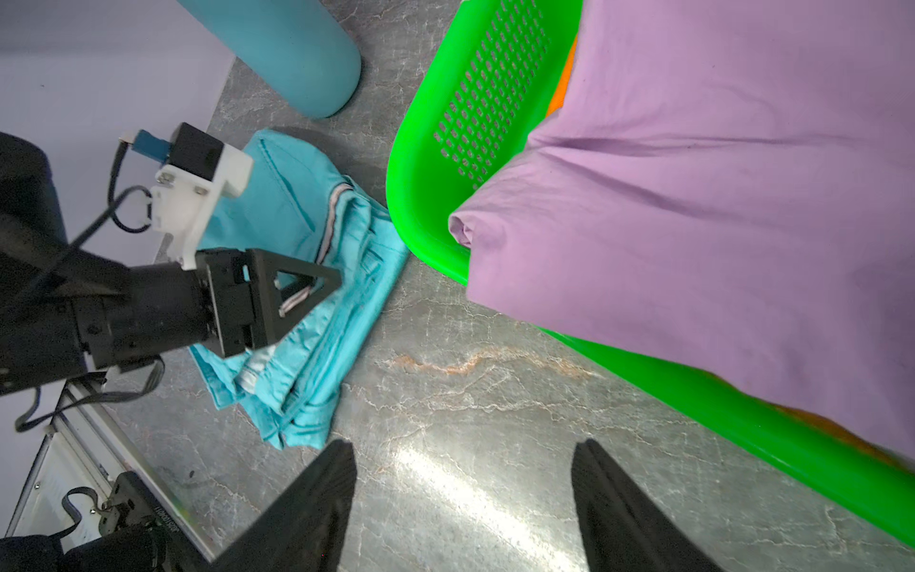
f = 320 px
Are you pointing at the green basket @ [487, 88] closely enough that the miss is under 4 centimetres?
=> Nope.
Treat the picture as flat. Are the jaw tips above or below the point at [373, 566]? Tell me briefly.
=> In the picture, the jaw tips are above the point at [373, 566].
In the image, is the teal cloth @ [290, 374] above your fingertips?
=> Yep.
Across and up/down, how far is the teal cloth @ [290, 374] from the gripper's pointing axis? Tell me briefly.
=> Go 15 centimetres to the left and 11 centimetres down.
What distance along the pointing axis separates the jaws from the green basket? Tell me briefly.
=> About 19 centimetres, forward only.
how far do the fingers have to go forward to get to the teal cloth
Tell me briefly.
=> Approximately 16 centimetres.
